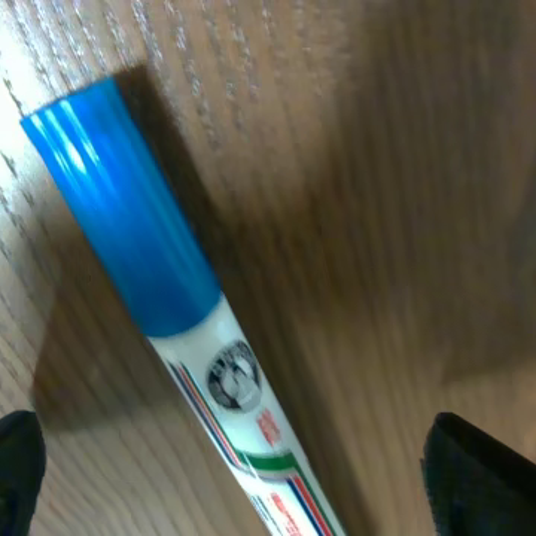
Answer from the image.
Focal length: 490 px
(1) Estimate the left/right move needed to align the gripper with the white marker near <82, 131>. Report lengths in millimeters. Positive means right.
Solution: -18
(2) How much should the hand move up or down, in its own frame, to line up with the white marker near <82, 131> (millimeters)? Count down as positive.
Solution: -60
